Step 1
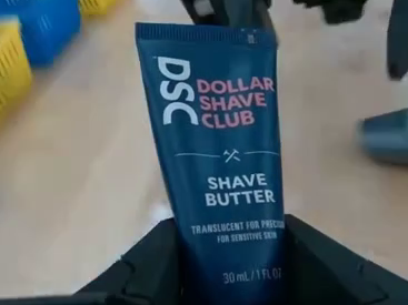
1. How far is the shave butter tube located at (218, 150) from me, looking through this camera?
~85mm
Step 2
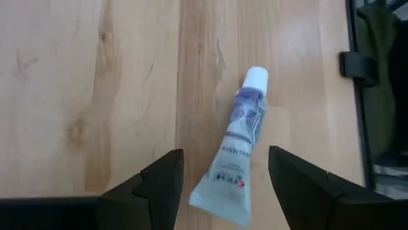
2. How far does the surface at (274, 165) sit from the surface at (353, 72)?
~171mm
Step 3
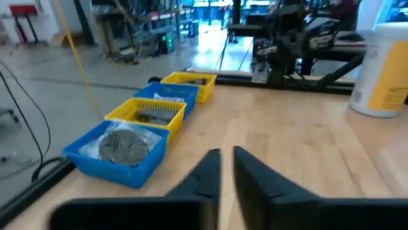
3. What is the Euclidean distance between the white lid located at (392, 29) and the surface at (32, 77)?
~4396mm
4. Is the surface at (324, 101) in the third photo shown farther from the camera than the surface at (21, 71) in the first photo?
yes
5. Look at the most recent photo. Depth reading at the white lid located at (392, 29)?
~438mm
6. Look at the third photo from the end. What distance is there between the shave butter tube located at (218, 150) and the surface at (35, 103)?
~289mm
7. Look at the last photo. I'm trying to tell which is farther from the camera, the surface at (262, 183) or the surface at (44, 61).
the surface at (44, 61)
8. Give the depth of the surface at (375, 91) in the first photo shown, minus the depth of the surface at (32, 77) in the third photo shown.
-3104mm
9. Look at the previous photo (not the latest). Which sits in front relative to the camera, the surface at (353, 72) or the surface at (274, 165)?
the surface at (274, 165)
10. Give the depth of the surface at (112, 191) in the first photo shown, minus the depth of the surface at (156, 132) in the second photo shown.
112mm
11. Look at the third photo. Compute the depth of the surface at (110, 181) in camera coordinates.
~353mm
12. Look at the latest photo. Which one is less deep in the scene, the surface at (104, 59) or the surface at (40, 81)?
the surface at (40, 81)
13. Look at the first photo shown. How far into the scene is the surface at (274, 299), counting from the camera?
~85mm
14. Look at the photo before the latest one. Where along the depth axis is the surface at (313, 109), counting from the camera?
~181mm
